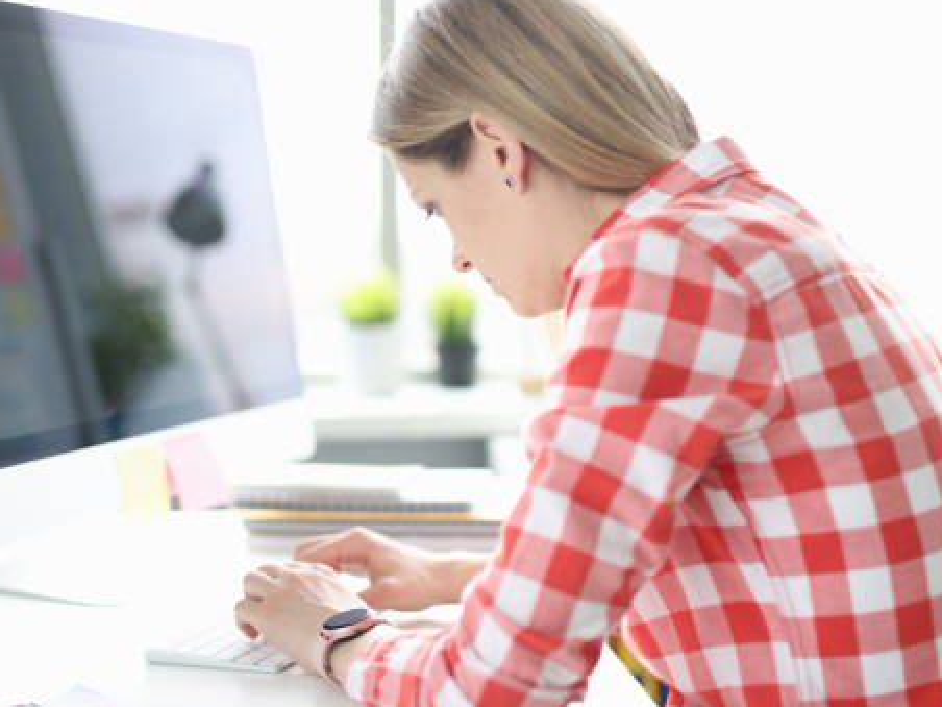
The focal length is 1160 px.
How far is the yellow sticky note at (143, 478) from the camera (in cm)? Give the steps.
Edge pixels: (134, 445), (147, 521)
Actual size ≈ 8.1 cm
Size in the image = sqrt((147 - 134)^2 + (521 - 445)^2) = 77 px
Distance from the camera = focal length * actual size / size in the image = 1160 * 8.1 / 77 = 122.0 cm
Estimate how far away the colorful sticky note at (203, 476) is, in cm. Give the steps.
Edge pixels: (197, 431), (197, 511)
Actual size ≈ 9.0 cm
Size in the image = 511 - 431 = 80 px
Distance from the camera = focal length * actual size / size in the image = 1160 * 9.0 / 80 = 130.5 cm
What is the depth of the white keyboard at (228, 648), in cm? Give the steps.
Edge pixels: (145, 650), (291, 661)
Actual size ≈ 11.5 cm
Size in the image = sqrt((291 - 145)^2 + (661 - 650)^2) = 146 px
Distance from the camera = focal length * actual size / size in the image = 1160 * 11.5 / 146 = 91.4 cm
